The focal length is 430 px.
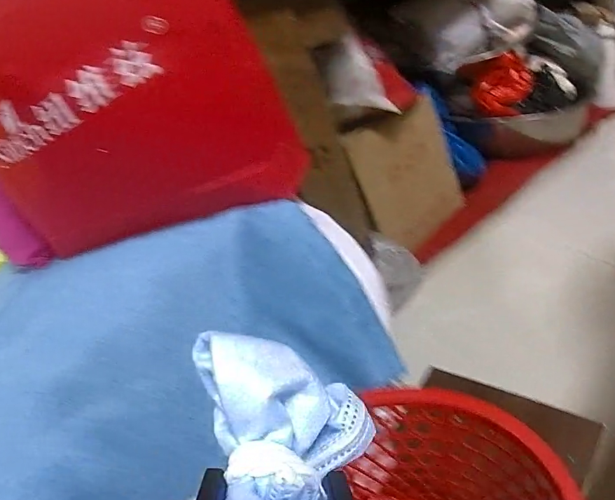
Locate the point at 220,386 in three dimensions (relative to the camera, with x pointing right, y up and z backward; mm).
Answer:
(-25, -38, -117)

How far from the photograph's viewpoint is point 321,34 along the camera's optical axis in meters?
0.644

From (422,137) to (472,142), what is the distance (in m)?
0.315

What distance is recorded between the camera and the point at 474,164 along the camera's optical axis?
1053 mm

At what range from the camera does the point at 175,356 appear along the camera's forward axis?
0.279 m

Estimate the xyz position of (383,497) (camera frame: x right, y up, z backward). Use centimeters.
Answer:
(6.4, -18.9, -29.3)

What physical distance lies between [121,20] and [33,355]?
314mm

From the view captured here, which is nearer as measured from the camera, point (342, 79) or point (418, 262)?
point (342, 79)

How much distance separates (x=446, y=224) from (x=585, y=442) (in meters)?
0.745

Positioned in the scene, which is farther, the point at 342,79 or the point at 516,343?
the point at 342,79

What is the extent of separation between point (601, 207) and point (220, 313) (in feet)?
3.216

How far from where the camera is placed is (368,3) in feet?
3.105

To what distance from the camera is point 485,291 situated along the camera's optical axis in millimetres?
794

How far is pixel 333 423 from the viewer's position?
11.9 centimetres

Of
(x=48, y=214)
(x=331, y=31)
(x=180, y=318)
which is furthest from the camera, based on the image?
(x=331, y=31)

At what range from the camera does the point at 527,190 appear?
102.5 cm

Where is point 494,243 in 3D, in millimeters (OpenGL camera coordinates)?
(412, 33, -900)

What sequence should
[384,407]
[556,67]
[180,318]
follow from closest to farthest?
1. [384,407]
2. [180,318]
3. [556,67]

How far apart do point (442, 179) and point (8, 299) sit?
0.902 metres

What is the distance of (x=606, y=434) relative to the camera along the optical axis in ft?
1.542

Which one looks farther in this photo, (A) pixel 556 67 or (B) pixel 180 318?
(A) pixel 556 67

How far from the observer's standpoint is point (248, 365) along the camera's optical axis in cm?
12.0

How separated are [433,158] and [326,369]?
0.764 metres
